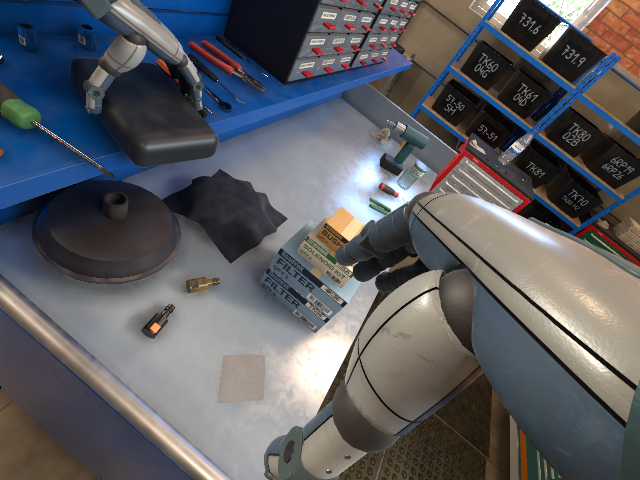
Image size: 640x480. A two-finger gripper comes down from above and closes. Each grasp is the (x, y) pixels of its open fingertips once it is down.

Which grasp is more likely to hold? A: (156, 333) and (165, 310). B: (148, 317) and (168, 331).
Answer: B

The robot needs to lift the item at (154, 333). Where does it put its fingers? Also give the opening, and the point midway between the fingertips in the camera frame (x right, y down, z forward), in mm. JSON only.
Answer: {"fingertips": [[150, 314], [171, 328]], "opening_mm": 49, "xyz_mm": [-317, 163, 634]}

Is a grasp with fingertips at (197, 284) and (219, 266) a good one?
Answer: No

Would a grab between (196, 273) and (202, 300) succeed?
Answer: Yes

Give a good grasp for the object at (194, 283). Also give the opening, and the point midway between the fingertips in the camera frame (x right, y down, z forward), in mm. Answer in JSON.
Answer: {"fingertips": [[198, 275], [202, 299]], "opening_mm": 61, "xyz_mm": [-270, 106, 719]}

